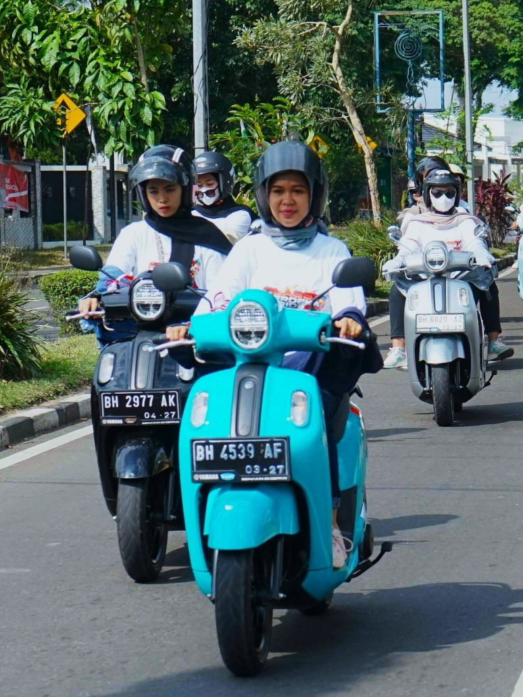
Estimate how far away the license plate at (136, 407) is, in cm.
568.8
